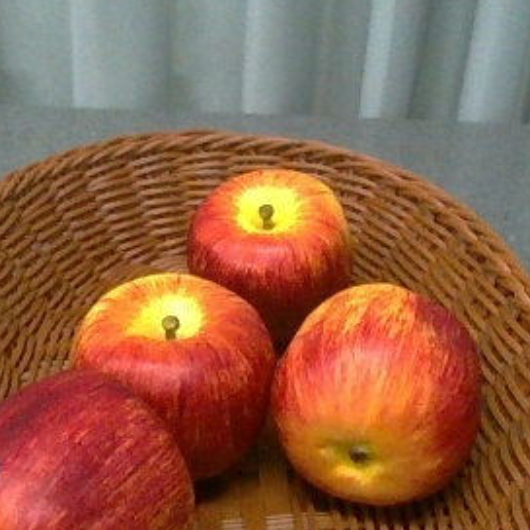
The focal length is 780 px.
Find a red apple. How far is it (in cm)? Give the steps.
Pixel: (176, 336)
Endpoints: (114, 289), (259, 427)
Size in pixels = √((259 - 114)² + (427 - 289)²) = 200 px
Real size ≈ 6.7 cm
Distance from the camera = focal length × real size / size in pixels = 780 × 6.7 / 200 = 26.1 cm
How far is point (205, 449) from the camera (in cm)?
24.6
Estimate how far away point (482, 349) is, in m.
0.294
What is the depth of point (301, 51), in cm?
63.3
